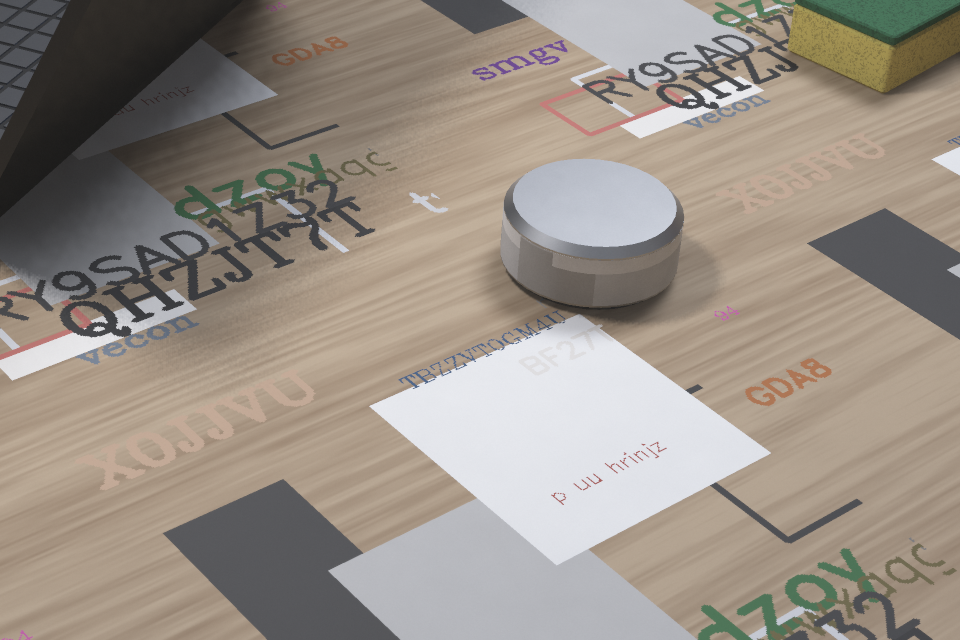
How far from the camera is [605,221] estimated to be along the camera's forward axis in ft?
3.107

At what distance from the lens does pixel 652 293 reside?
3.125 feet

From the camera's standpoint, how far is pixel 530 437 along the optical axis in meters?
0.870

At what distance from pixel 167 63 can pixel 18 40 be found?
8.0 centimetres

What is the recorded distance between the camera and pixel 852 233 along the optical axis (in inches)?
40.01

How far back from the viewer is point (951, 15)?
1152 millimetres

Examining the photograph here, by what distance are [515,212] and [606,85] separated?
199 mm

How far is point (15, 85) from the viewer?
1.062 metres

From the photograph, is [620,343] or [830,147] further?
[830,147]

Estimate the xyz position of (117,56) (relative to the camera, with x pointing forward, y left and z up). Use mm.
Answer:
(981, 173, 126)

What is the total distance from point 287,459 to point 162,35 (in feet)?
0.963

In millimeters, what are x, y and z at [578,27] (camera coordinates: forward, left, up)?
(1179, -57, 168)

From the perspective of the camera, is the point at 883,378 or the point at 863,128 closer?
the point at 883,378

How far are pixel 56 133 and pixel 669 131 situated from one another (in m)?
0.323

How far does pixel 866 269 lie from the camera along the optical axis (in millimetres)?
990

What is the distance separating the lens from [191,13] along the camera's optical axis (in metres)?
1.075

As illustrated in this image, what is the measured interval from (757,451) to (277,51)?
406mm

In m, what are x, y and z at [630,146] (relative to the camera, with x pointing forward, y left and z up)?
(1.073, -0.079, 0.091)

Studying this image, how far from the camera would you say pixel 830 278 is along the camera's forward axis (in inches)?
38.67

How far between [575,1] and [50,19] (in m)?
0.304
